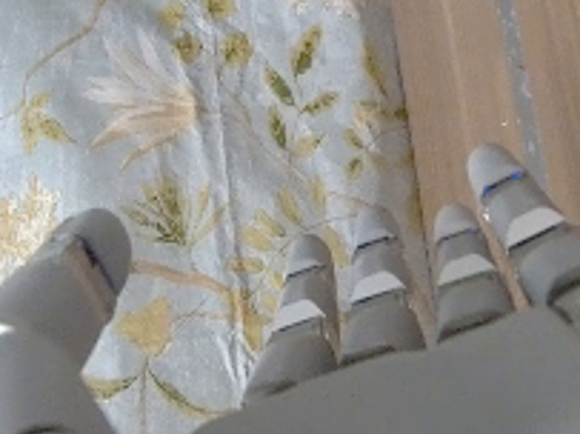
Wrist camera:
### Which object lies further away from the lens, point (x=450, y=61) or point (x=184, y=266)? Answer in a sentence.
Point (x=184, y=266) is more distant.

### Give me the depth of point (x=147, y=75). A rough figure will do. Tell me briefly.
Approximately 55 centimeters.

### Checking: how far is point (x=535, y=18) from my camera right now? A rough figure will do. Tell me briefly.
27 centimeters from the camera.

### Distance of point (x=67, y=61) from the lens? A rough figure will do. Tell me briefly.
Roughly 55 centimeters from the viewpoint.

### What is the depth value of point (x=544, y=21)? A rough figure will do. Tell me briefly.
26 centimeters.

